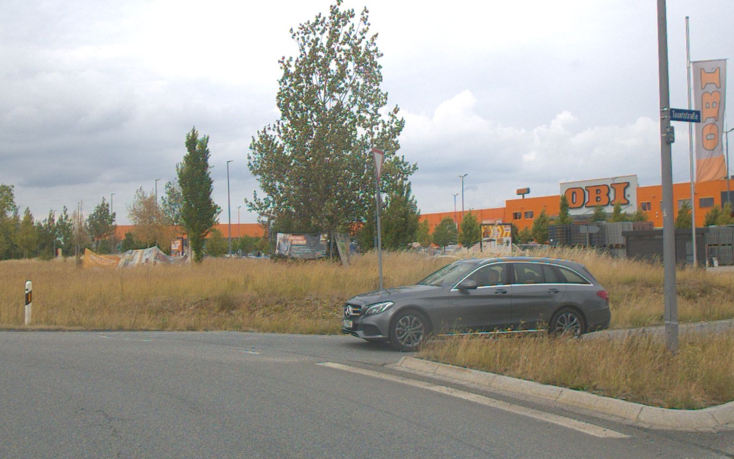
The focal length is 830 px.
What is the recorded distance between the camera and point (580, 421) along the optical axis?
7.33 meters

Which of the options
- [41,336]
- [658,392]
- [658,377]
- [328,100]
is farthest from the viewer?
[328,100]

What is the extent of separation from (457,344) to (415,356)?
2.12 feet

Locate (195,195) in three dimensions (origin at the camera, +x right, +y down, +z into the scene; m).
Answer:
(-8.34, -1.58, 40.01)

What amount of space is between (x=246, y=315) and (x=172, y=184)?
2812cm

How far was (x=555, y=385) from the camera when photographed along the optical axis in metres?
8.70

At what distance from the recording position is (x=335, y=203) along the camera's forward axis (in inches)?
1303

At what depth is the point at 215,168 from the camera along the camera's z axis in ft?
153

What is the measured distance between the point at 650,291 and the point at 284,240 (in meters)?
16.0

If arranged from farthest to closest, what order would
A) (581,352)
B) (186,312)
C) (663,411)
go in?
(186,312) → (581,352) → (663,411)

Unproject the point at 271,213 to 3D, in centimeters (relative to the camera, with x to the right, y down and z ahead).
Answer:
(-402, -62, 3457)

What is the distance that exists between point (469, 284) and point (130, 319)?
7.74m

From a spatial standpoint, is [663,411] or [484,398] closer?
[663,411]

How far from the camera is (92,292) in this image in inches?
863

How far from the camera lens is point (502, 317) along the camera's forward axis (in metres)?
13.6

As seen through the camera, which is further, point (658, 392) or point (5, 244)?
point (5, 244)

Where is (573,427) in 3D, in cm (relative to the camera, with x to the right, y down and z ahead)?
(177, 161, 714)

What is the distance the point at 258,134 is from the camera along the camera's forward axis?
34.4m

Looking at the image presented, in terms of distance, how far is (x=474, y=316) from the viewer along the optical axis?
13442mm

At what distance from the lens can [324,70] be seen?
108 feet

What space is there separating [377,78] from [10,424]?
2729 centimetres

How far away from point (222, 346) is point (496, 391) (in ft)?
19.3
